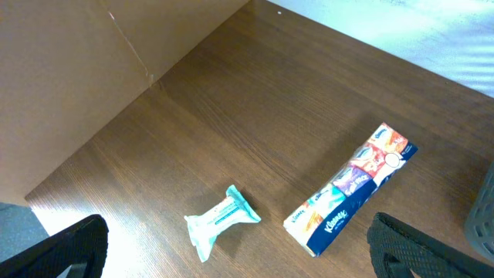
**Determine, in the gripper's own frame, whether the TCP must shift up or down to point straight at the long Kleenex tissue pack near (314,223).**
Move down.

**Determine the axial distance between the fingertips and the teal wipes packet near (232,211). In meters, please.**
Something like 0.266 m.

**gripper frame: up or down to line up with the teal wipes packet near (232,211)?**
Move down.

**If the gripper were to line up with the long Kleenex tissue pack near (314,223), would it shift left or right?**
The long Kleenex tissue pack near (314,223)? right.

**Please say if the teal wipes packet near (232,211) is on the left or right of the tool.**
Looks like left.

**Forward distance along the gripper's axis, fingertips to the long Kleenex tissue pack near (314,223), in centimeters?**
23.2 cm from the fingertips.

